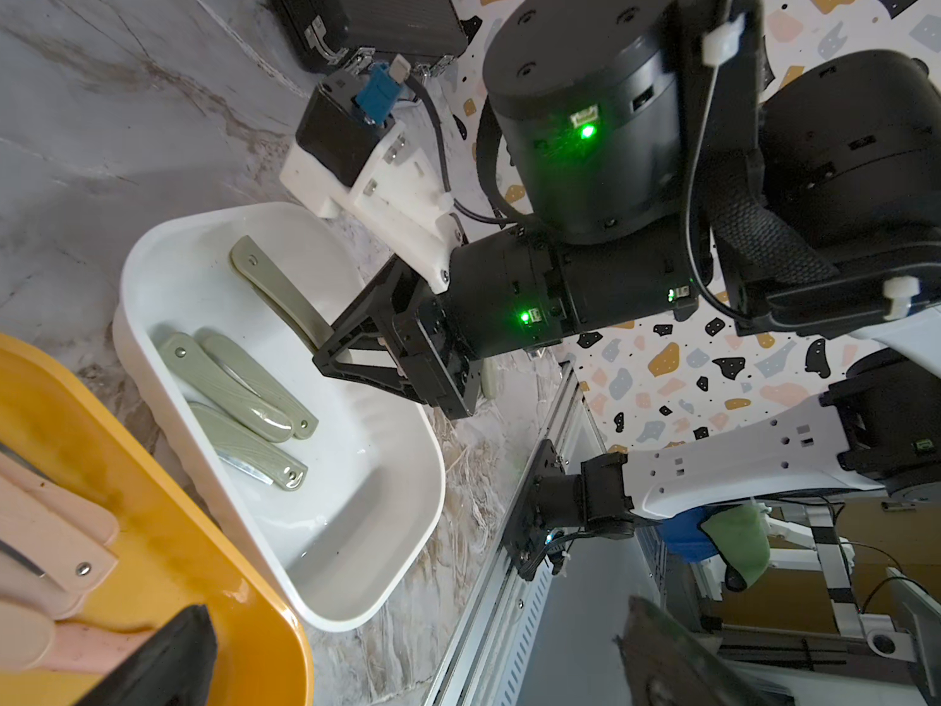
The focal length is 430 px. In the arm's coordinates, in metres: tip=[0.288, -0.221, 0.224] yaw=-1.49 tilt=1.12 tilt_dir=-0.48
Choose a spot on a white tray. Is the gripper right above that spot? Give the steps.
White tray: pixel (334, 538)
Spot straight below the gripper: (126, 595)
Error right in the image ≈ 0.133 m
Error up in the image ≈ 0.033 m
Image right, in the arm's axes = (cos(yaw), sin(yaw)) = (cos(-1.49), sin(-1.49)) = (0.081, -0.997)
Image up, in the arm's axes = (-sin(yaw), cos(yaw)) = (0.997, 0.081)
Move = error right × image right + error up × image up = 0.133 × (0.081, -0.997) + 0.033 × (0.997, 0.081) = (0.044, -0.130) m
Goal = tip + move = (0.288, -0.221) + (0.044, -0.130) = (0.332, -0.351) m
Length of the move = √(0.044² + (-0.130)²) = 0.137 m
Lined up (within 0.02 m)? 0.137 ≥ 0.02, so no
